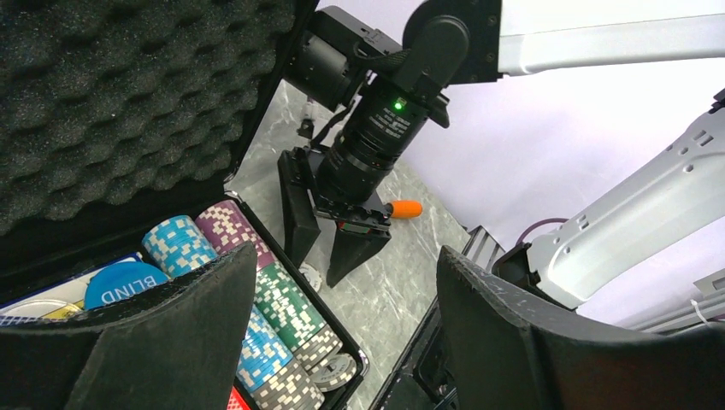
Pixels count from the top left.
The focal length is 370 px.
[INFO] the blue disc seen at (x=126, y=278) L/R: left
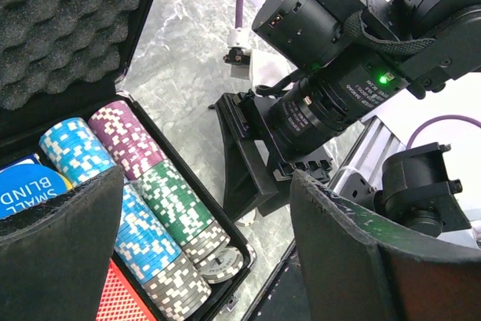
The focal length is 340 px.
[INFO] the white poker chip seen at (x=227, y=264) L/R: right
